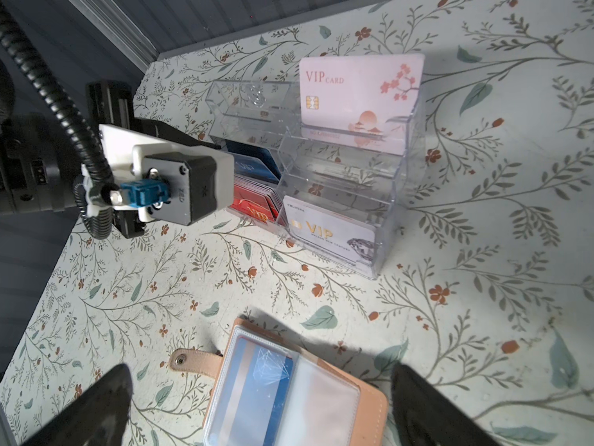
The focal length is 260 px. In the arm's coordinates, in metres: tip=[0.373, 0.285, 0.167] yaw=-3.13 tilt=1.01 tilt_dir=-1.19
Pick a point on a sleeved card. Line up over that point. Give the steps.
Sleeved card: at (253, 390)
Spot straight below the gripper: (345, 369)
Offset right in the picture ≈ -0.081 m
Offset up in the picture ≈ -0.016 m
Picture right, in the arm's axes = (cos(yaw), sin(yaw)) = (cos(-3.13), sin(-3.13)) = (-1.000, -0.012)
Picture up, in the arm's axes = (-sin(yaw), cos(yaw)) = (0.012, -1.000)
Move = offset right × picture right + offset up × picture up = -0.081 × (-1.000, -0.012) + (-0.016) × (0.012, -1.000) = (0.081, 0.017) m
Goal = tip + move = (0.373, 0.285) + (0.081, 0.017) = (0.454, 0.302) m
Length of the move = √(0.081² + 0.017²) = 0.083 m
Already lined up (within 0.02 m)? 0.083 ≥ 0.02, so no
